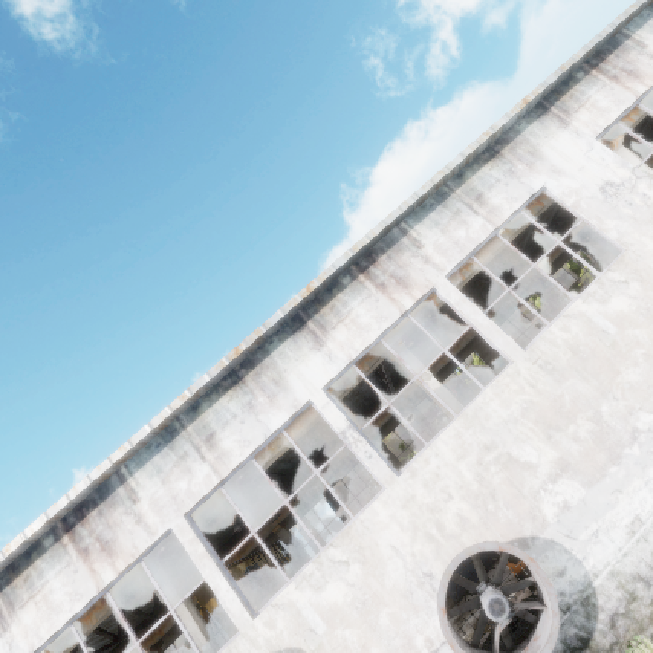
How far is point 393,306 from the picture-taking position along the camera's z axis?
12.0m

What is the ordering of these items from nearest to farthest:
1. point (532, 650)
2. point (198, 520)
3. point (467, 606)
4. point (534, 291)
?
point (532, 650)
point (467, 606)
point (198, 520)
point (534, 291)

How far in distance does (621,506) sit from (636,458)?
3.51 feet

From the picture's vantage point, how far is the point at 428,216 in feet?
41.1

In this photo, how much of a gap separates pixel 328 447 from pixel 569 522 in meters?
20.3

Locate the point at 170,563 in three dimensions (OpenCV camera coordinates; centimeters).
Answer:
(-430, 660, 1473)

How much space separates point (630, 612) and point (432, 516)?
410 centimetres

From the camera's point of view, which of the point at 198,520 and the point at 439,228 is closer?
the point at 439,228

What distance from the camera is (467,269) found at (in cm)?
1495

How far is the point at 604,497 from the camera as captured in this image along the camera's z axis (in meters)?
10.0

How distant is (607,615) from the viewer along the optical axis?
31.1ft

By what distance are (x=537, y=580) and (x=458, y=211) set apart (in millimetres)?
8500

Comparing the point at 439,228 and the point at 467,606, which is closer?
the point at 467,606

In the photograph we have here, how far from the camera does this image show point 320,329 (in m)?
12.2

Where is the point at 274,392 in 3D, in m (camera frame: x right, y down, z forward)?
(-1.19, 1.52, 11.98)

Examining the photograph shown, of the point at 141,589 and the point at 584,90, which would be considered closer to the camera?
the point at 584,90

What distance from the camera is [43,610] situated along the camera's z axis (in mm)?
11565

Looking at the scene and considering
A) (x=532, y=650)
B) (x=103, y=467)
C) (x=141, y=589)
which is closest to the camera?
(x=532, y=650)

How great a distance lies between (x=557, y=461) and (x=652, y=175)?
34.5 feet

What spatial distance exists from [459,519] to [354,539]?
89.7 inches

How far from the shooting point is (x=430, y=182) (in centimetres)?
1233

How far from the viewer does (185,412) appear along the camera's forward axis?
482 inches

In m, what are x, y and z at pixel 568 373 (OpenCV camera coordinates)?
(5.53, 1.06, 10.81)
